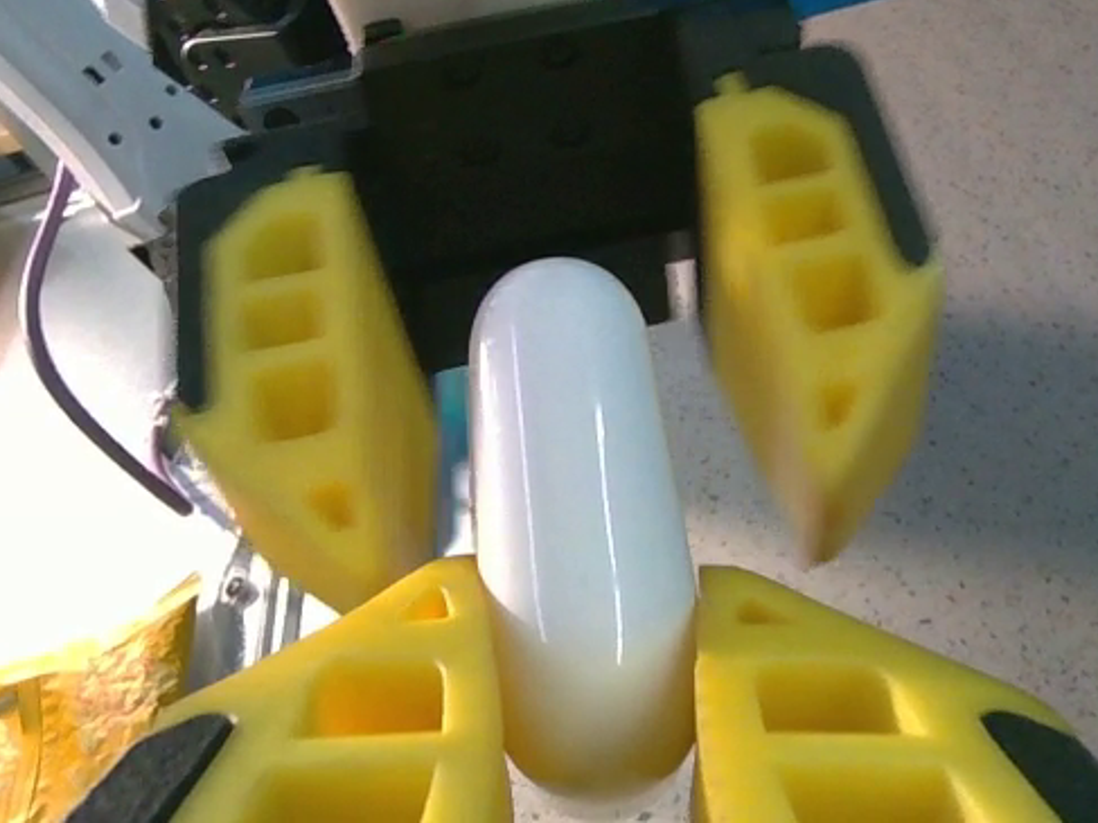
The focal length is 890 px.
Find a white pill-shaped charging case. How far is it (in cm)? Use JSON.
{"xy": [564, 440], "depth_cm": 8.6}
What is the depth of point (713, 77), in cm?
13.2
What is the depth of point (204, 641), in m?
0.409
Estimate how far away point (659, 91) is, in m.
0.150
